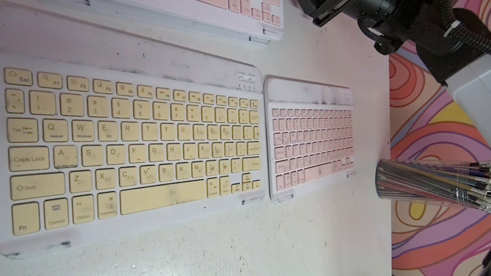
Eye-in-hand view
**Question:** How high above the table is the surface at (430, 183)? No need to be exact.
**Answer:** 92 millimetres

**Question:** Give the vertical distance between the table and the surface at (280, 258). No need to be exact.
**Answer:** 0 millimetres

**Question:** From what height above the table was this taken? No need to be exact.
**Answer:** 213 millimetres

